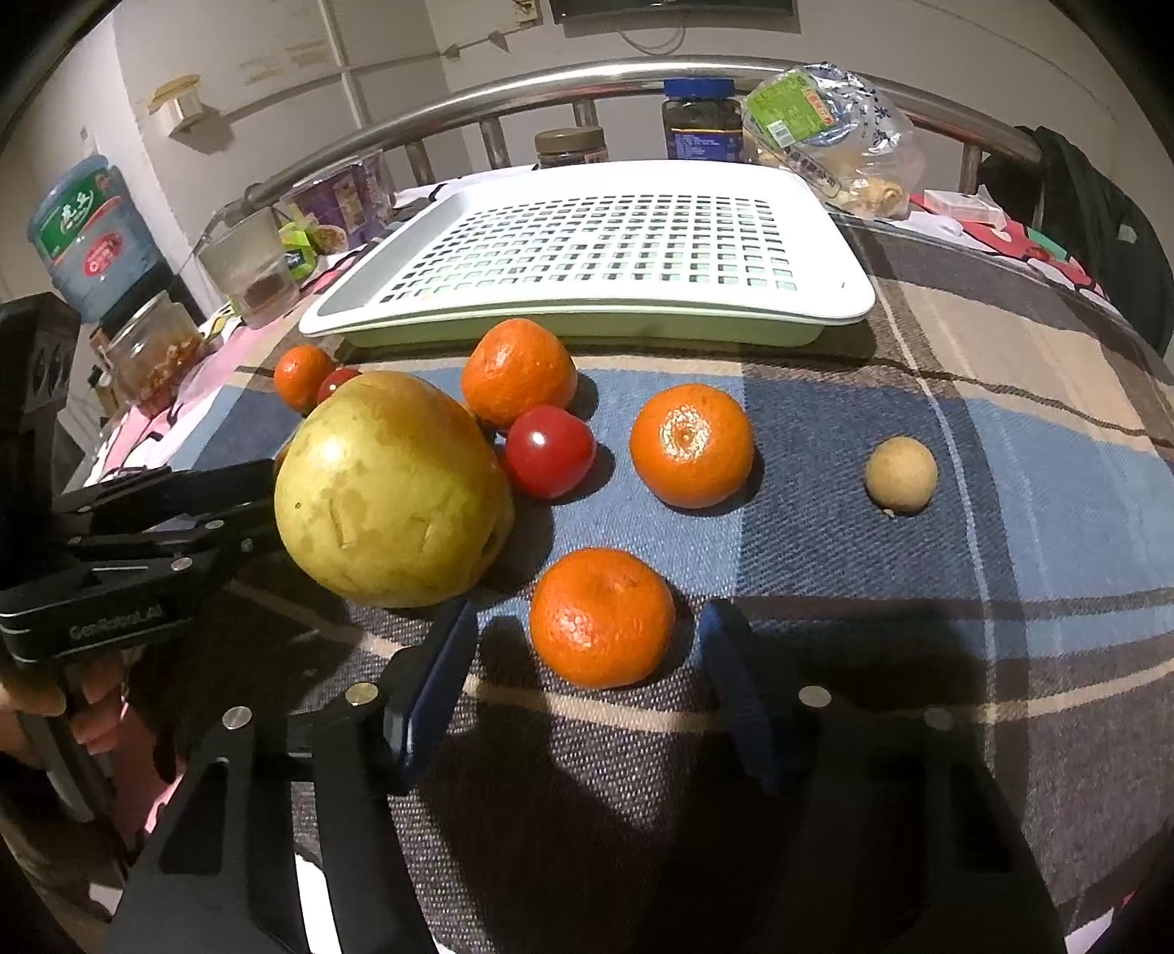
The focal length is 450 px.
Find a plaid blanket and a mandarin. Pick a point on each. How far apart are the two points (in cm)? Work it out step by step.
Plaid blanket: pixel (569, 820), depth ≈ 9.5 cm
Mandarin: pixel (601, 607), depth ≈ 10.1 cm
Difference in the image plane ≈ 5.9 cm
Depth difference = 10.1 − 9.5 = 0.6 cm
Total distance = √(difference in the image plane² + depth difference²) = √(5.9² + 0.6²) = 5.9 cm
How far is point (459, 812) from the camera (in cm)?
9.8
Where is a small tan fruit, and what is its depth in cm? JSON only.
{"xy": [902, 468], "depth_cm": 11.9}
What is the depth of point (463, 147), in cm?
52.2
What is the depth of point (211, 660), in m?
0.13
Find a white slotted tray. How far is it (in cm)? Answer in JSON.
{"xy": [605, 249], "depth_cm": 25.4}
